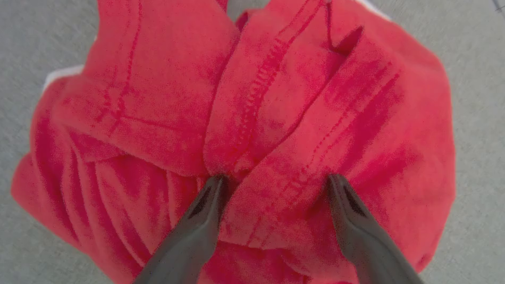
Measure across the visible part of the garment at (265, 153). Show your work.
Real size ≈ 17.9 cm
Endpoints: (80, 71), (441, 232)
Apparent size = sqrt((441 - 80)^2 + (232 - 71)^2) = 395 px
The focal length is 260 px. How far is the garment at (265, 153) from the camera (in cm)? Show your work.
Depth = focal length * real size / apparent size = 260 * 17.9 / 395 = 11.8 cm
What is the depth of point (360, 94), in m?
0.11
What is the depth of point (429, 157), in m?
0.12
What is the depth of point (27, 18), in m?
0.14
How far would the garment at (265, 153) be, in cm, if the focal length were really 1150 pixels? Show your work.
Depth = focal length * real size / apparent size = 1150 * 17.9 / 395 = 52.1 cm
